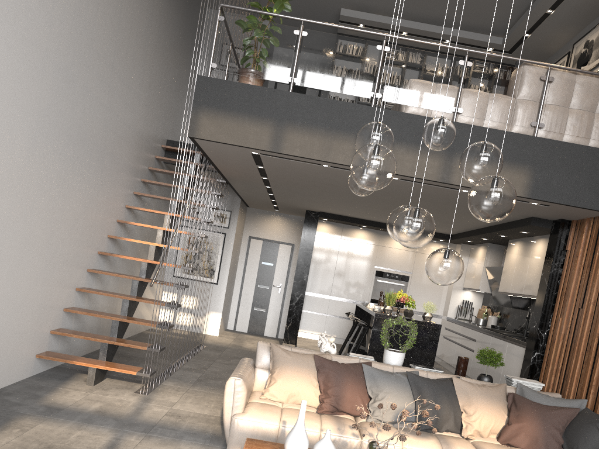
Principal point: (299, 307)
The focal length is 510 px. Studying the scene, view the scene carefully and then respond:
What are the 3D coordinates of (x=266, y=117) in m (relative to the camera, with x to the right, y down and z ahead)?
(-0.33, -1.88, 5.05)

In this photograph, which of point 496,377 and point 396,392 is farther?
point 496,377

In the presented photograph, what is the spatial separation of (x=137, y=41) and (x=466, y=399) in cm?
576

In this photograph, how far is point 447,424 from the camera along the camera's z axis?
14.5 ft

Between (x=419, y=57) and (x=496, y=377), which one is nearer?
(x=419, y=57)

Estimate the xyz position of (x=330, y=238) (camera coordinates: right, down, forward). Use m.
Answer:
(0.60, -1.34, 9.84)

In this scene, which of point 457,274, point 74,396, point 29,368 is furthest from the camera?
point 29,368

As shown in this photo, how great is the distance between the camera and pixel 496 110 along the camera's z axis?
5121 millimetres

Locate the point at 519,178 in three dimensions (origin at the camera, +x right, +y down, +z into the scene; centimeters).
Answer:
(219, -129, 509)

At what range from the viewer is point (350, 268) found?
9.88 metres

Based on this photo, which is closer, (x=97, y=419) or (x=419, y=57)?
(x=97, y=419)

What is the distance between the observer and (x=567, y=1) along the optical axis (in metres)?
6.94

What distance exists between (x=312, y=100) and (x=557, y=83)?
2453mm

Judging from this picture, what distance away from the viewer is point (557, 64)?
817 cm

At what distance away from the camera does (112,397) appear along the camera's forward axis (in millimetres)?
4982

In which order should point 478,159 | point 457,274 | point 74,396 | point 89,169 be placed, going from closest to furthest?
1. point 478,159
2. point 457,274
3. point 74,396
4. point 89,169

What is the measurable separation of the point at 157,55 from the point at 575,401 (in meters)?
6.78

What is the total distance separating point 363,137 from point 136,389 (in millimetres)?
3761

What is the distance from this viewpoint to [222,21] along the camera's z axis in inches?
199

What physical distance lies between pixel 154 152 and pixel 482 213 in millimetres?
6412

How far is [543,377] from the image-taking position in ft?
19.4

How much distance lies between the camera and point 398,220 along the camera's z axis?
2892 mm

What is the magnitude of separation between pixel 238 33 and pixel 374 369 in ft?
11.6
